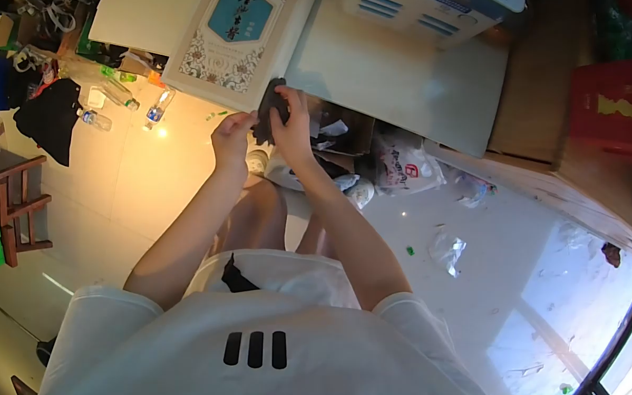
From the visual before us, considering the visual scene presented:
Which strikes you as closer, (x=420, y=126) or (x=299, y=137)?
(x=299, y=137)

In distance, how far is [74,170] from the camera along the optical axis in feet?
4.641

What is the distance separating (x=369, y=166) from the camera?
1.369 m

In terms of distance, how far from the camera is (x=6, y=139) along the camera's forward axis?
1.351 m

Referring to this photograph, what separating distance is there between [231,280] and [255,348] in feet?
0.702

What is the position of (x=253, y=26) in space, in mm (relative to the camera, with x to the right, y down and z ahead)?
(-100, -293, 493)

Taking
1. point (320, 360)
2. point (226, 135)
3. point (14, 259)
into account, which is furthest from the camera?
point (14, 259)

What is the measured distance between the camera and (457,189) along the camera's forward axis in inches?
57.00

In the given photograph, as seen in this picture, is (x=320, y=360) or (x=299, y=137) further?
(x=299, y=137)

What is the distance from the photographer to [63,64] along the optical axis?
125.3cm

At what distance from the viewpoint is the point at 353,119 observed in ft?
4.189

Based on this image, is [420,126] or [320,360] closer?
[320,360]

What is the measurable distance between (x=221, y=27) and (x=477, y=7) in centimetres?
42.5

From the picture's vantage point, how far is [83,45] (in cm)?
108.3

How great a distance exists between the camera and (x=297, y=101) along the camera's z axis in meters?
0.499

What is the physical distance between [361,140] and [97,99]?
1.318 meters

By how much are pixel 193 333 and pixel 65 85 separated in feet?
5.808

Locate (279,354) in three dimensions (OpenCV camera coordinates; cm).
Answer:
(-2.9, 15.0, 28.2)

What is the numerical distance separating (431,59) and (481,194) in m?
1.051

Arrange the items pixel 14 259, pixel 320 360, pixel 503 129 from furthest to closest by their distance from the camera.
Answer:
pixel 14 259
pixel 503 129
pixel 320 360

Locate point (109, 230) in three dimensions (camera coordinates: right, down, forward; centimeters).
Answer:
(-108.9, 19.9, 146.6)

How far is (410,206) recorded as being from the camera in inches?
60.04

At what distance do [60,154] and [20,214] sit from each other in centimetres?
43.3
